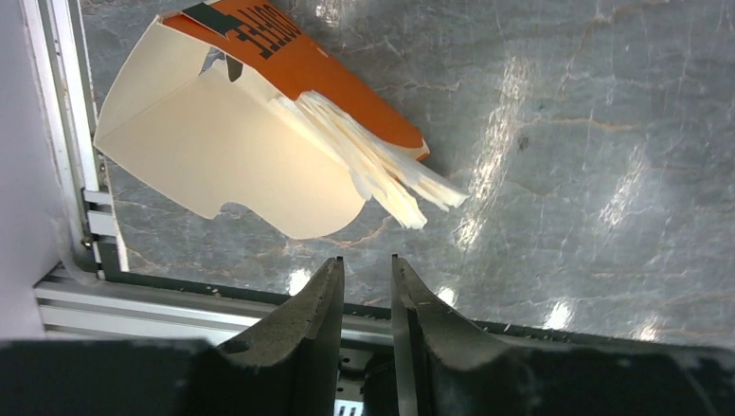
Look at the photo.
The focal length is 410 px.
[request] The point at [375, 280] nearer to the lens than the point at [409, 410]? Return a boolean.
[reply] false
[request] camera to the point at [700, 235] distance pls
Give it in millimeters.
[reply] about 309mm
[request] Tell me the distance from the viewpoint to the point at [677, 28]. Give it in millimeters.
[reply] about 242mm
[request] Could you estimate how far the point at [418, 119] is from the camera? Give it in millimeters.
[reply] about 269mm
